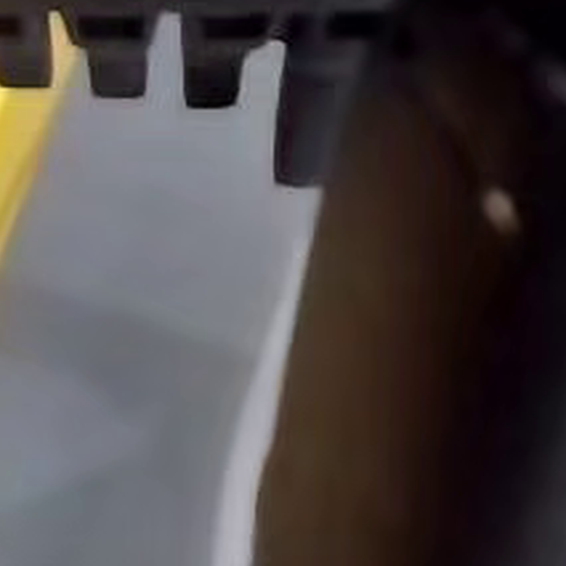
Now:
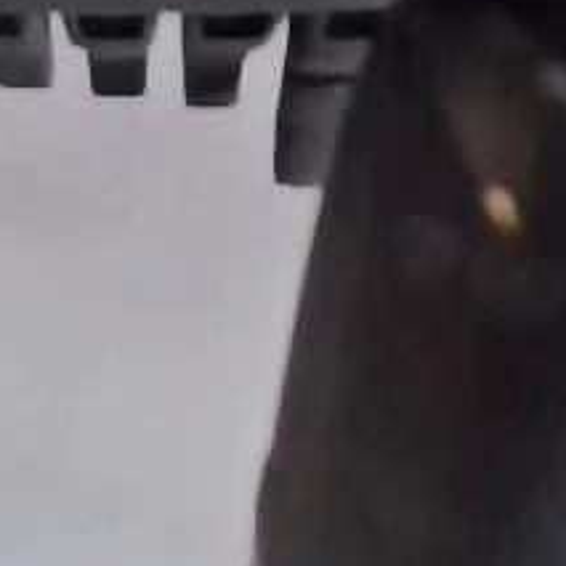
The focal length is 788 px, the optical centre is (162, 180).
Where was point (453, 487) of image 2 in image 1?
on the gripper
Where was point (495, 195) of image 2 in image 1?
on the gripper
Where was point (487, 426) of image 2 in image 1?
on the gripper
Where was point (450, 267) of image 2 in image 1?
on the gripper
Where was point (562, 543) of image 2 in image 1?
on the gripper
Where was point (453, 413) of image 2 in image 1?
on the gripper
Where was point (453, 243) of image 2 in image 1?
on the gripper
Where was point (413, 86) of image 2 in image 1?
on the gripper
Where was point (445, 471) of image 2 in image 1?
on the gripper
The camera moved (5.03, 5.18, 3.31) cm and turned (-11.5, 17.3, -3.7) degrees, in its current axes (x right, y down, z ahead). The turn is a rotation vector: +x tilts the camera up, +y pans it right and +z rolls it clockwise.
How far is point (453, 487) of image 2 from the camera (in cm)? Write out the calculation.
Match in image 1: it moves with the camera, so can't triangulate
Estimated depth ≈ 4.7 cm
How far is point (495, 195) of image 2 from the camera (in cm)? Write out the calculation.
Match in image 1: it moves with the camera, so can't triangulate
Estimated depth ≈ 4.4 cm
